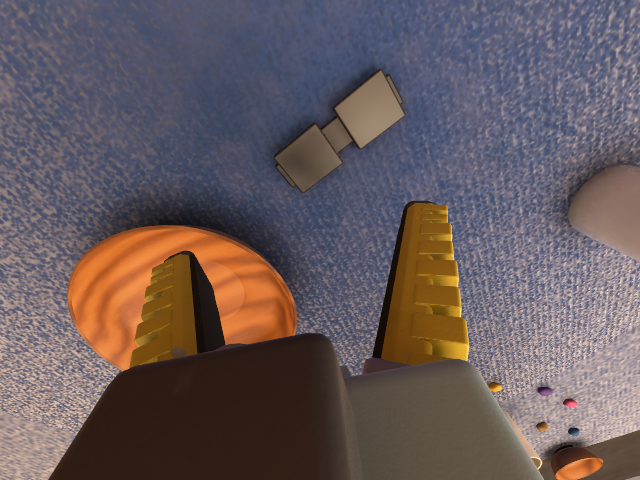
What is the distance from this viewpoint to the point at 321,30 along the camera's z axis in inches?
8.51

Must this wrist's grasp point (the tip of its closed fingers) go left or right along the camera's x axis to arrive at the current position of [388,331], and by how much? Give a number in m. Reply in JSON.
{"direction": "right", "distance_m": 0.028}

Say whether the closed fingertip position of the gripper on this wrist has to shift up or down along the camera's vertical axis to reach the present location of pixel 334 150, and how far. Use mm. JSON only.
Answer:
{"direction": "up", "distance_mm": 87}

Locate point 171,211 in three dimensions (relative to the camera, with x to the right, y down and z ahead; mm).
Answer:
(-153, -29, 276)

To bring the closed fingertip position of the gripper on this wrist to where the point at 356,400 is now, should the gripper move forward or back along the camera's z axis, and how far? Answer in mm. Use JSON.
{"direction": "back", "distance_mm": 95}

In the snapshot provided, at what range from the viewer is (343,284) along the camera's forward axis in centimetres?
33.8

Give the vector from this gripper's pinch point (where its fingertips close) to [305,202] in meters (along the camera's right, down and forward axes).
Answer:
(-0.006, -0.045, 0.141)

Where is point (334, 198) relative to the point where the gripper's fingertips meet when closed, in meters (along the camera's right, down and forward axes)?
(0.025, -0.049, 0.141)

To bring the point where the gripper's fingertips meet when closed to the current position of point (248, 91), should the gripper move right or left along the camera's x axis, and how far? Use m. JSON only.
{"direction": "left", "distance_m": 0.052}

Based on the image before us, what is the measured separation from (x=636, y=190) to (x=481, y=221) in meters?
0.128

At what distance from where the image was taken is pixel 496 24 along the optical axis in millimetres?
224

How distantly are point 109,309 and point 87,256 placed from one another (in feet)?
0.298

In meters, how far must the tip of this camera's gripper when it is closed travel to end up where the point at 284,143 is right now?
0.150

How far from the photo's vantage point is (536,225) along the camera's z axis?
0.320 metres

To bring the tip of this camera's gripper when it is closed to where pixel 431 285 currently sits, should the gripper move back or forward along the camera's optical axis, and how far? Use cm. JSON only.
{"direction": "back", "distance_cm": 6.2}

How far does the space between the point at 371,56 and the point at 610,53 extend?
0.219 meters

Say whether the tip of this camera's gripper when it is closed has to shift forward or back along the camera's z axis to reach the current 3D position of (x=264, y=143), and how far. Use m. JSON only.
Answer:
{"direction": "forward", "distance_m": 0.110}

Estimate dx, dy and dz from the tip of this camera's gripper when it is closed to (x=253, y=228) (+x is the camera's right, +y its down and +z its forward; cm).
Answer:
(-6.3, -1.7, 15.0)

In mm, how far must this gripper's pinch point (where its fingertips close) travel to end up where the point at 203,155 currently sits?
172

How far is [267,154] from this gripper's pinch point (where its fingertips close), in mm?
150
